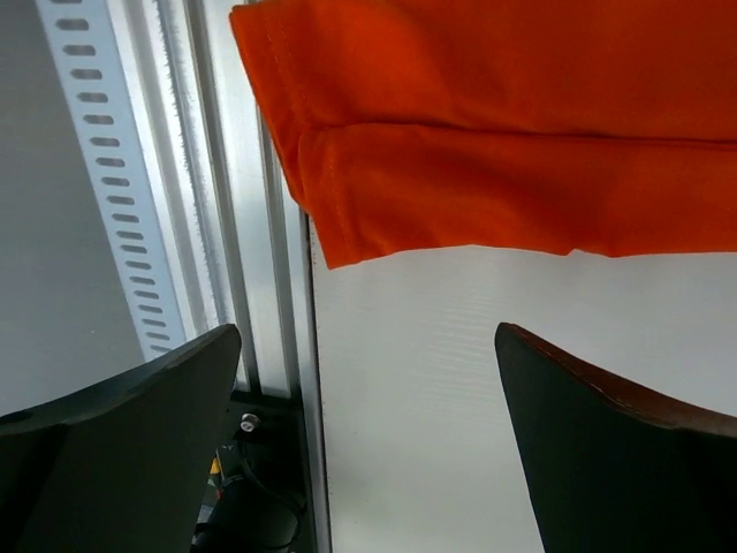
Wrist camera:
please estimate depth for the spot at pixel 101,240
Approximately 27.1 cm
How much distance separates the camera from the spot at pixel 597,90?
Approximately 16.2 cm
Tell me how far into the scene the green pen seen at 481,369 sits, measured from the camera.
Not visible
